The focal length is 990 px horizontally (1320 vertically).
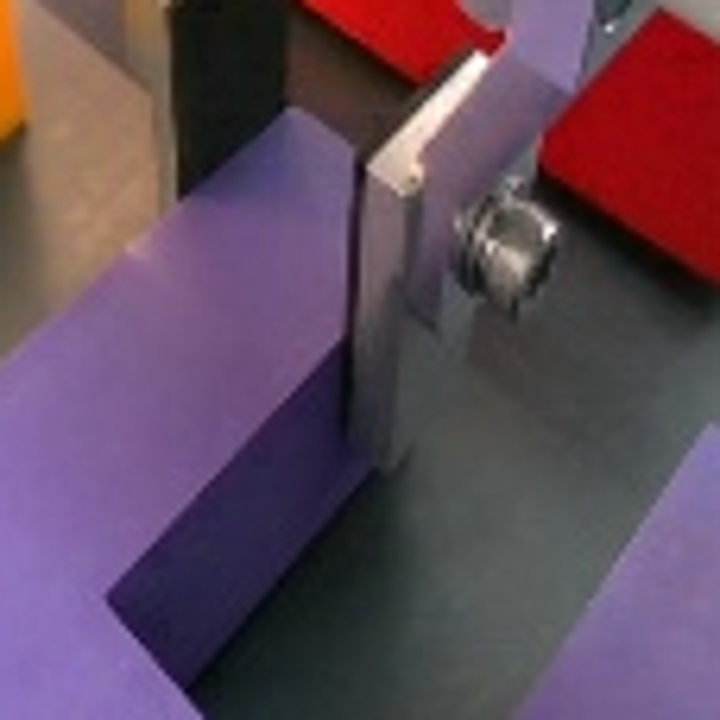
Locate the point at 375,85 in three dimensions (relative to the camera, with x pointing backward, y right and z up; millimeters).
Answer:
(-215, 3, 43)

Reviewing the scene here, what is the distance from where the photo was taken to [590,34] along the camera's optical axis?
0.377 feet

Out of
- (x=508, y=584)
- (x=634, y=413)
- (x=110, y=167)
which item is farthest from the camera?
(x=110, y=167)

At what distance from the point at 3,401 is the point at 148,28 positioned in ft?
0.146

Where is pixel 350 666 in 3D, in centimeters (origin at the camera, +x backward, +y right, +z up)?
(-14.2, -0.1, -3.4)

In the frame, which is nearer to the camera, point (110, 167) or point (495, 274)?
point (495, 274)

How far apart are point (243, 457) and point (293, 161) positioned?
0.048 m

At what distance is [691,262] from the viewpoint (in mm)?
184

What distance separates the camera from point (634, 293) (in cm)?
18.8

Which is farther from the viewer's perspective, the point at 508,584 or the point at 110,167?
the point at 110,167

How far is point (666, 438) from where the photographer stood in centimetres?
17.0

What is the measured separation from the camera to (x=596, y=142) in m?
0.187

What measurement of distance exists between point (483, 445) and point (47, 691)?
0.083m

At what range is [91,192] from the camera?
19.1 cm

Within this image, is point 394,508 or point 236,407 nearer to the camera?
point 236,407

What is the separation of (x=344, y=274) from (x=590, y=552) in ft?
0.165

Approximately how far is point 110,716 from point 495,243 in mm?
64

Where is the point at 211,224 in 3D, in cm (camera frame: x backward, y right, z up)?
(-15.4, -2.3, 1.6)

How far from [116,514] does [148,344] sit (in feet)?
0.077

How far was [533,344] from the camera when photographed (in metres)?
0.179

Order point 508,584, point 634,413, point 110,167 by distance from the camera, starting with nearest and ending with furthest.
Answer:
1. point 508,584
2. point 634,413
3. point 110,167

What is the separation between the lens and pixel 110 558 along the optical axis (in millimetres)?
117

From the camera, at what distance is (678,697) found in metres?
0.114
